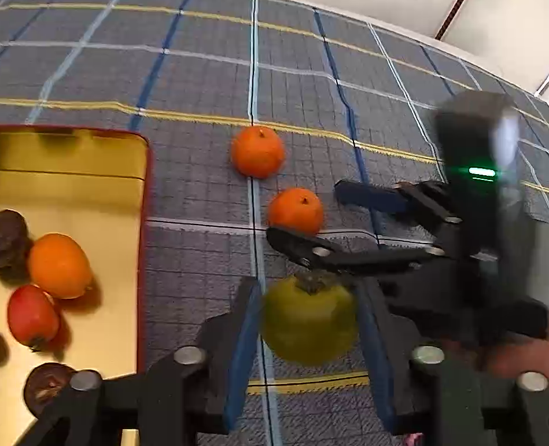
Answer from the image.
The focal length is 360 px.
(1) Can you tell how far point (404, 154) is from the camera? Use a full sentence.
Solution: The depth at point (404, 154) is 13.9 inches.
(2) In this image, which is closer: point (36, 402) or point (230, 345)? Use a full sentence.
Solution: In the comparison between point (36, 402) and point (230, 345), the closer to the camera is point (230, 345).
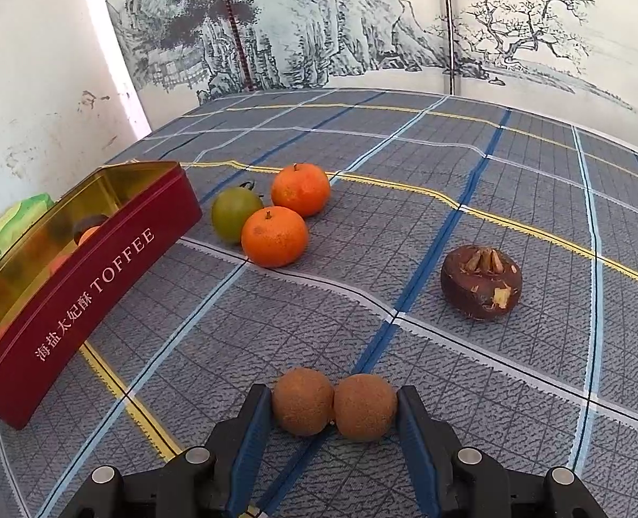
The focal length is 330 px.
(3) Can you tell how far point (498, 277) is from the camera? Use a full sentence.
Solution: The depth at point (498, 277) is 5.3 inches.
(4) In this image, which is closer: point (394, 342) or point (427, 464)? Use a full sentence.
Solution: In the comparison between point (394, 342) and point (427, 464), the closer to the camera is point (427, 464).
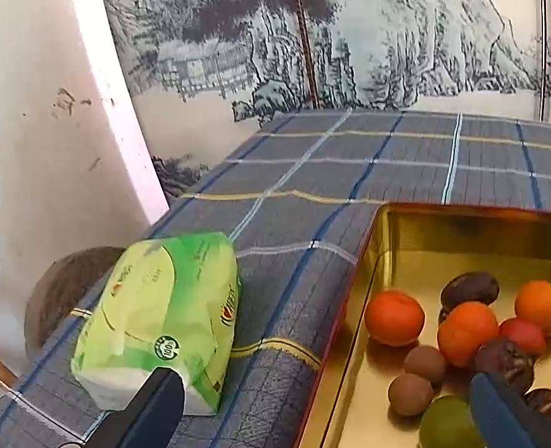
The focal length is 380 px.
(5) Can you tell how far point (447, 122) is from the camera? Use a full sentence.
Solution: The depth at point (447, 122) is 23.1 inches.
(6) In this image, which is closer: point (465, 56) or point (300, 95)? Use a full sentence.
Solution: In the comparison between point (465, 56) and point (300, 95), the closer to the camera is point (465, 56).
